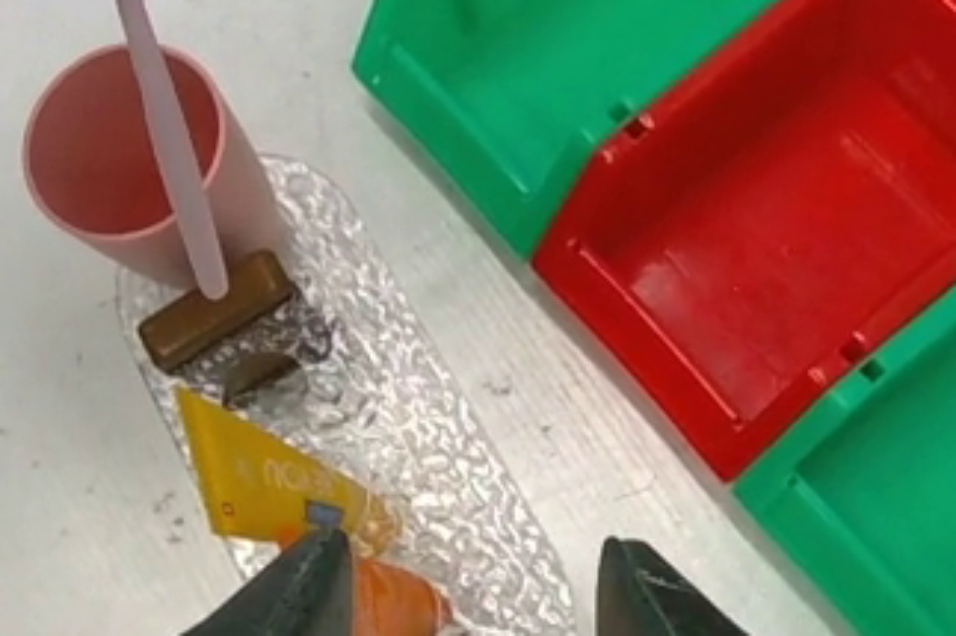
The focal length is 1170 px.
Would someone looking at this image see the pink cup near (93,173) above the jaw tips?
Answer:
yes
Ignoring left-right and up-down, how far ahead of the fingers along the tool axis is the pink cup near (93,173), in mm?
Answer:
295 mm
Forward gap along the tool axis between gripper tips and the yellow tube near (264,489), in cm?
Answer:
13.2 cm
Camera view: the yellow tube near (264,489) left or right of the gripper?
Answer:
left
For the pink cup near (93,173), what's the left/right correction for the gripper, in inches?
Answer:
6.2 in to the left
